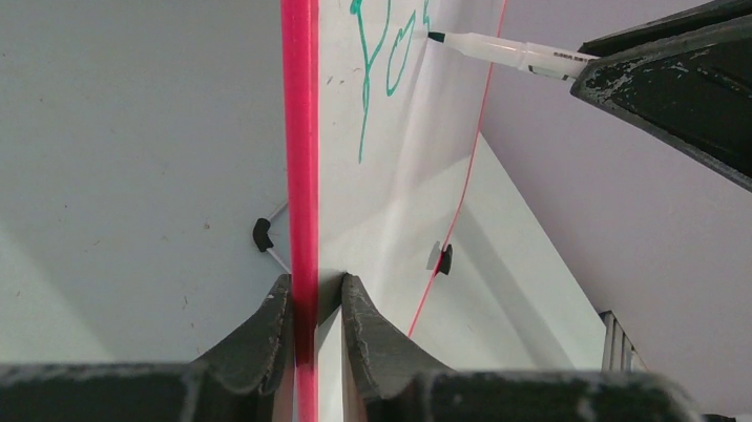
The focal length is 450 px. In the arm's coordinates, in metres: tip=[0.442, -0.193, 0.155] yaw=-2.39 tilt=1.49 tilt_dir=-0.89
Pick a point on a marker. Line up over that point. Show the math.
Marker: at (560, 64)
Where the gripper would land: (152, 383)
Error right in the picture ≈ 0.049 m
Error up in the picture ≈ 0.075 m
Picture right, in the arm's axes = (cos(yaw), sin(yaw)) = (cos(-2.39), sin(-2.39)) = (-0.731, -0.683)
Picture up, in the arm's axes = (-sin(yaw), cos(yaw)) = (0.683, -0.731)
Move = error right × picture right + error up × picture up = 0.049 × (-0.731, -0.683) + 0.075 × (0.683, -0.731) = (0.015, -0.088) m
Target = tip + move = (0.442, -0.193) + (0.015, -0.088) = (0.457, -0.281) m
Length of the move = √(0.015² + (-0.088)²) = 0.089 m
Lined up before moving (within 0.02 m)? 0.089 ≥ 0.02, so no
